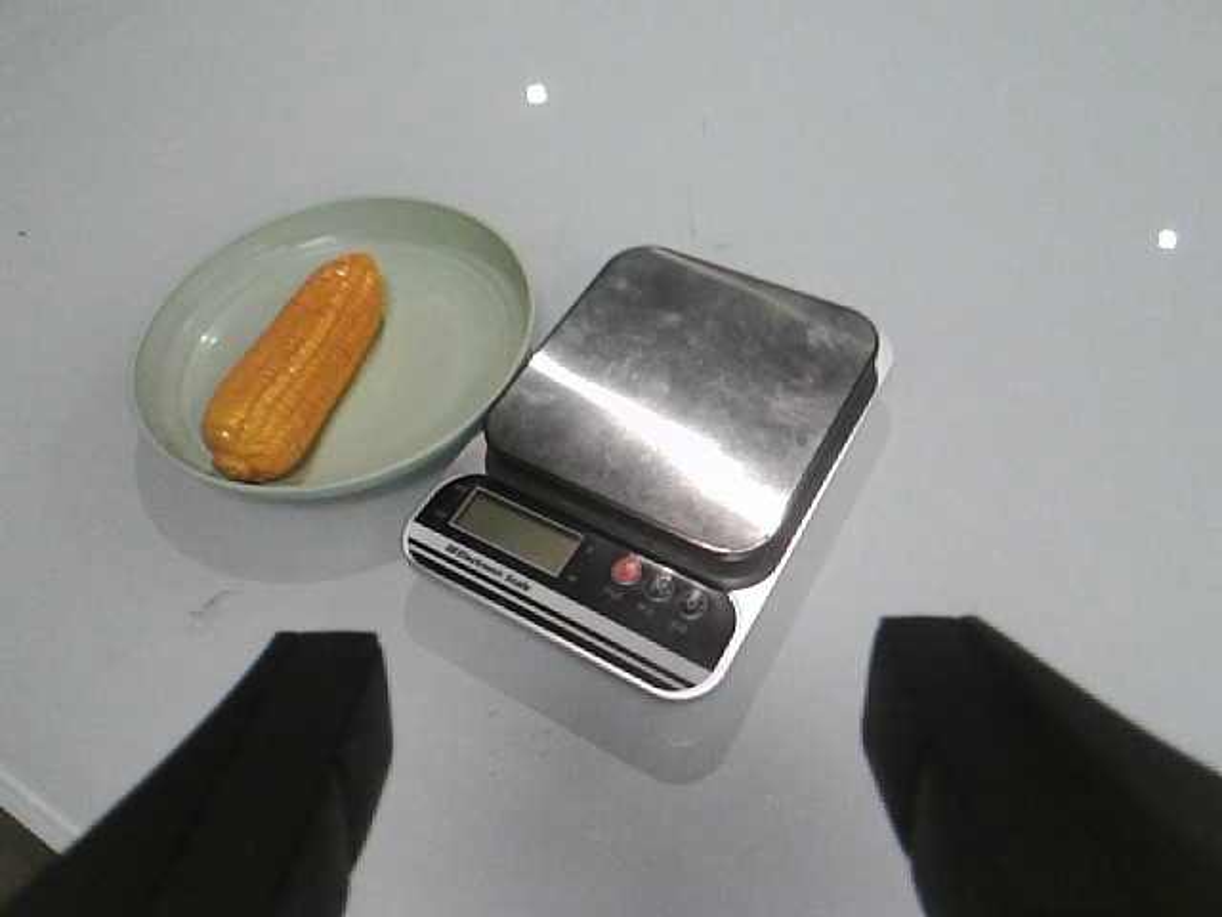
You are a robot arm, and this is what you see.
**Question:** Do you know how wide the corn at pixel [270, 409] is, in mm? A rough figure will do. Leave out the unit.
**Answer:** 44

**Question:** Judging from the image, how far is the plate at pixel [451, 344] from the corn at pixel [270, 409], in mm? A rough figure will do. Leave out the unit.
**Answer:** 101

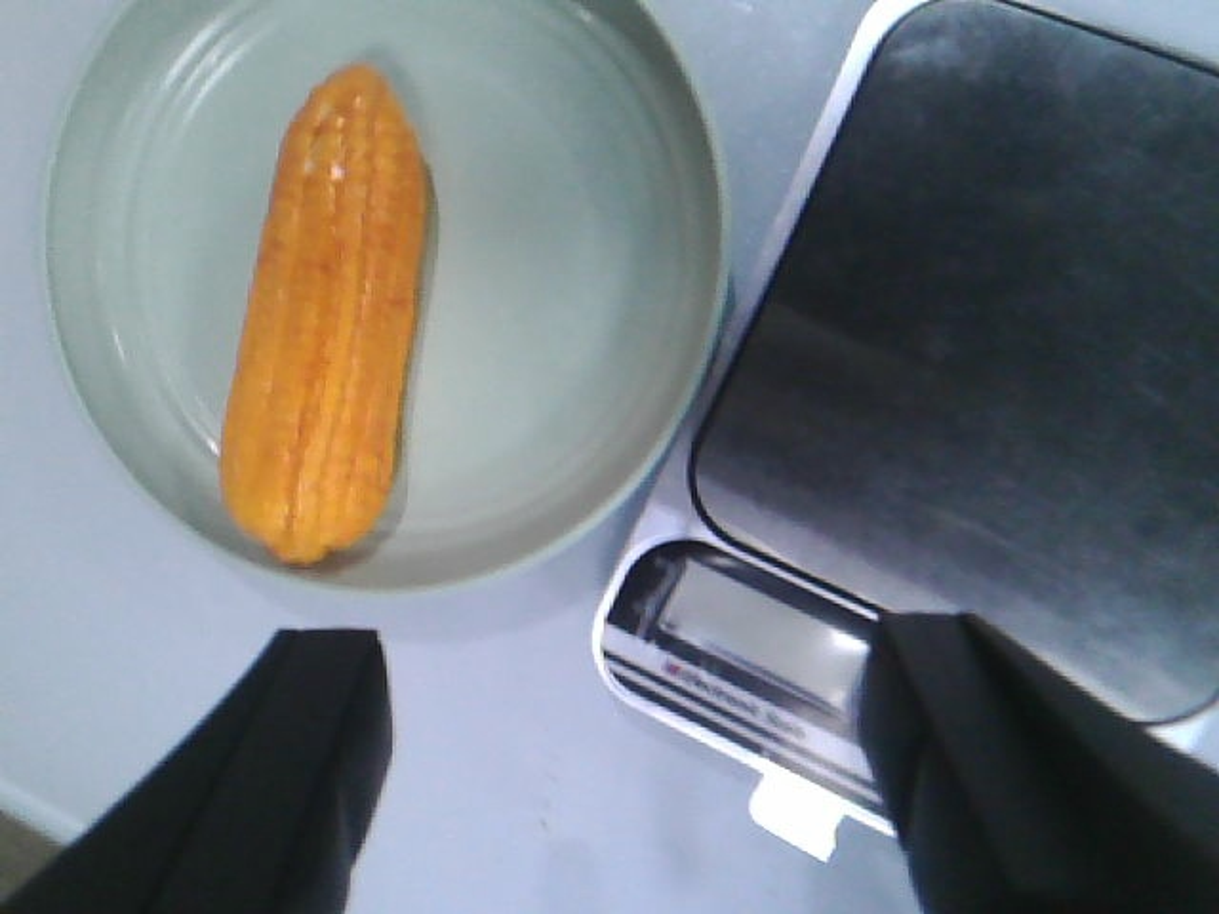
**Question:** Judging from the image, how far is the corn at pixel [319, 379] from the scale at pixel [959, 410], in mm? A rough figure will do. Leave out the unit.
**Answer:** 158

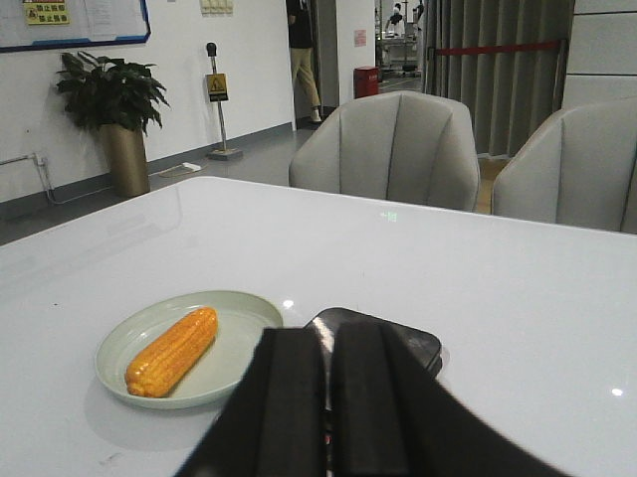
**Question:** Judging from the image, how far is the corn at pixel [162, 363] from the plate at pixel [244, 313], in mm? A rough figure will do. Leave out the unit.
**Answer:** 143

